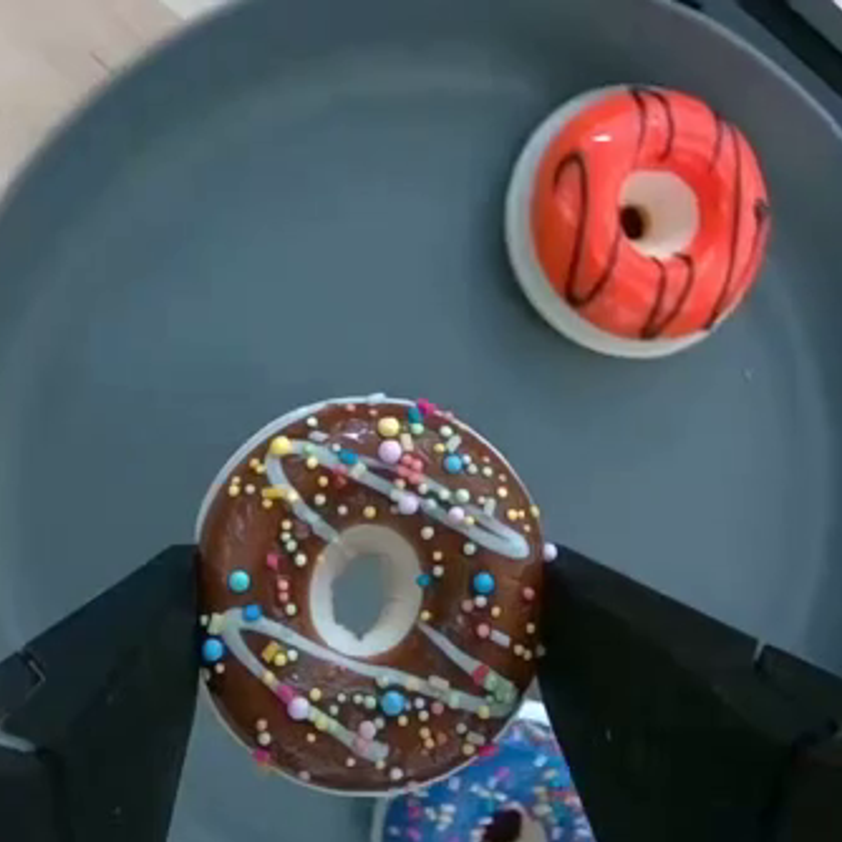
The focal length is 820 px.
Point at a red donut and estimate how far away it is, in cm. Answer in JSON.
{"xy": [641, 215], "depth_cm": 15.1}
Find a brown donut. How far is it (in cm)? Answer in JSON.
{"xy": [361, 480], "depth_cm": 9.8}
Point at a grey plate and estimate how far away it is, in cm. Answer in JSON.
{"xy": [238, 265], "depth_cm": 15.4}
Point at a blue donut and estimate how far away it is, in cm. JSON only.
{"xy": [485, 835], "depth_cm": 16.0}
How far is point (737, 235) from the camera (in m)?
0.147
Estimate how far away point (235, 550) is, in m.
0.098
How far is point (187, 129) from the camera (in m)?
0.145
